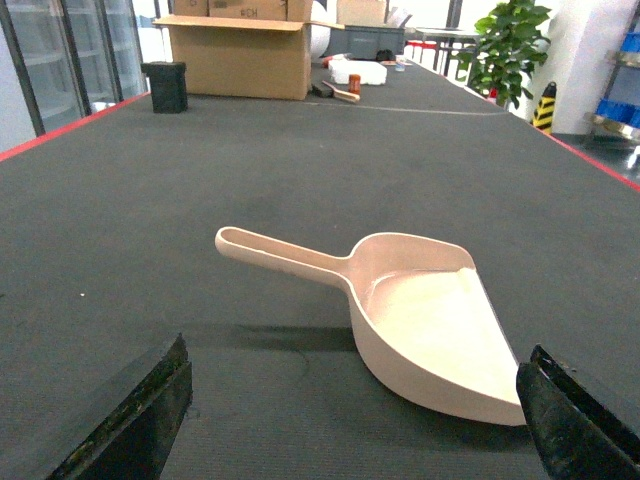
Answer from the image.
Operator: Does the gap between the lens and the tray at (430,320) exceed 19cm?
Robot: Yes
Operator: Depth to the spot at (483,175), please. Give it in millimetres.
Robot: Approximately 824mm.
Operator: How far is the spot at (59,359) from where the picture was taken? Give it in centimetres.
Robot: 34.5cm, roughly.
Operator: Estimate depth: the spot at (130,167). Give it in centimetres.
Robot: It's about 80.2cm away.
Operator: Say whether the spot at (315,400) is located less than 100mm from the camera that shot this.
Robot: No
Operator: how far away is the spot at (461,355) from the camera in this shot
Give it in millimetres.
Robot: Close to 364mm.
